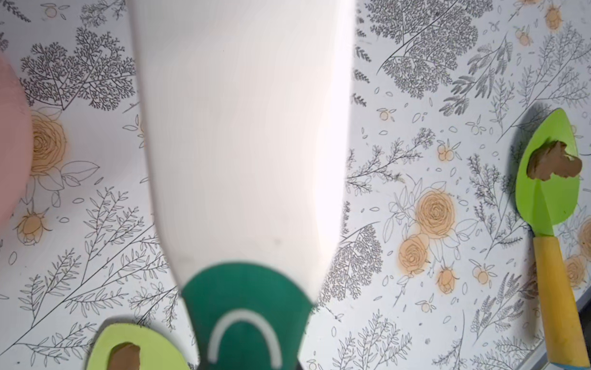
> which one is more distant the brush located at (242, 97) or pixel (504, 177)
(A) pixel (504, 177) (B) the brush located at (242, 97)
(A)
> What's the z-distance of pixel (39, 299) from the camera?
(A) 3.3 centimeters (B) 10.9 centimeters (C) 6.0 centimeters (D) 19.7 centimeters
(D)
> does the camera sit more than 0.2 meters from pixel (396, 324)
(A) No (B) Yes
(B)
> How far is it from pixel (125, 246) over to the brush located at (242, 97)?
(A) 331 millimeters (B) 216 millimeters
(B)
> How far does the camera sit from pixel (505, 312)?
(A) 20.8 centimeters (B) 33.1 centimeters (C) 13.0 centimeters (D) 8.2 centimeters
(B)
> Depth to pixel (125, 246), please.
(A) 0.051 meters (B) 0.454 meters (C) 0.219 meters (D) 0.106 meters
(C)
